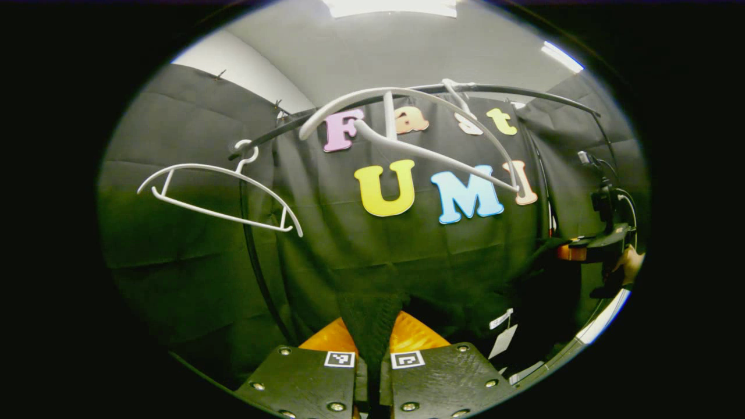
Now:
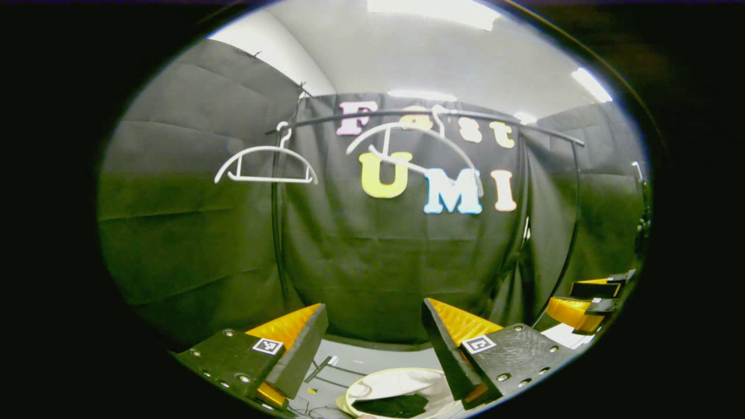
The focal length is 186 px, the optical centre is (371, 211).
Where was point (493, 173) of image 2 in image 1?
[505, 165]
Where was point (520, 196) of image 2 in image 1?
[537, 185]
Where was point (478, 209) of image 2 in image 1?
[500, 209]
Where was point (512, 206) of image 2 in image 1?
[533, 198]
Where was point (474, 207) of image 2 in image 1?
[495, 207]
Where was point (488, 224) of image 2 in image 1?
[512, 224]
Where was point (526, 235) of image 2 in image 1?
[552, 226]
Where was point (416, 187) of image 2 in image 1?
[425, 196]
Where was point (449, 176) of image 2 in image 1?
[460, 178]
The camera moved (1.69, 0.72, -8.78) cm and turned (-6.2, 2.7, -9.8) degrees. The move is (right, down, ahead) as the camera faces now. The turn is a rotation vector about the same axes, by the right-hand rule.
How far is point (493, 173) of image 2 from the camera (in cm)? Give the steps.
In image 1: (505, 165)
Lens distortion: too large to triangulate
Depth by eye: about 92.9 cm
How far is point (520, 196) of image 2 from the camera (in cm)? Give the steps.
In image 1: (537, 185)
Lens distortion: too large to triangulate
Depth by eye: about 95.3 cm
